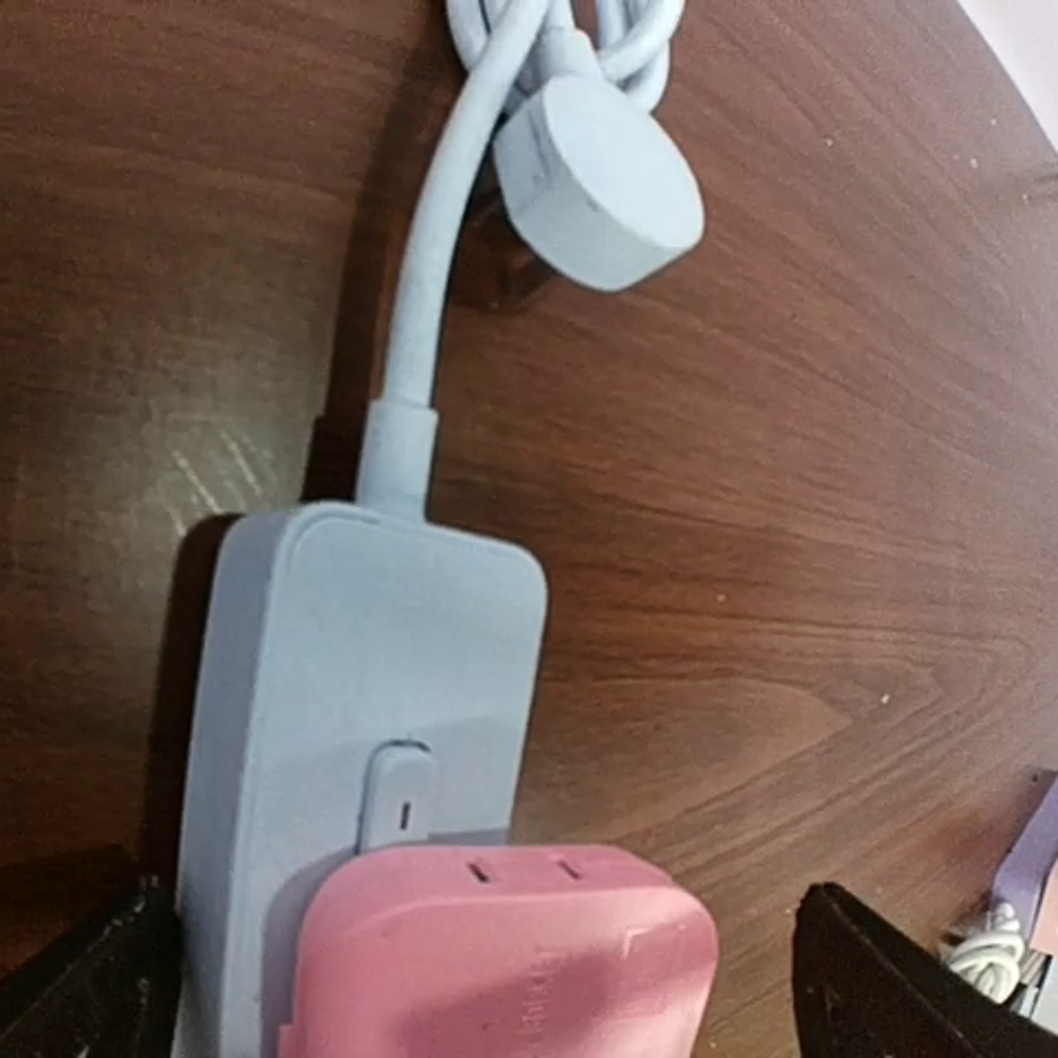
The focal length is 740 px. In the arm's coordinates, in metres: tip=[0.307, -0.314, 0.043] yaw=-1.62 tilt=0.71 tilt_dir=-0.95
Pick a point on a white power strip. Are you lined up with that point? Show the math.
White power strip: pixel (369, 662)
Spot straight below the gripper: (488, 934)
Gap right in the picture ≈ -0.013 m
Gap up in the picture ≈ 0.038 m
Picture right, in the arm's axes = (cos(yaw), sin(yaw)) = (cos(-1.62), sin(-1.62)) = (-0.049, -0.999)
Picture up, in the arm's axes = (-sin(yaw), cos(yaw)) = (0.999, -0.049)
Move = gap right × picture right + gap up × picture up = -0.013 × (-0.049, -0.999) + 0.038 × (0.999, -0.049) = (0.039, 0.011) m
Target = tip + move = (0.307, -0.314) + (0.039, 0.011) = (0.346, -0.303) m
Length of the move = √(0.039² + 0.011²) = 0.041 m
Lined up (within 0.02 m)? 0.041 ≥ 0.02, so no
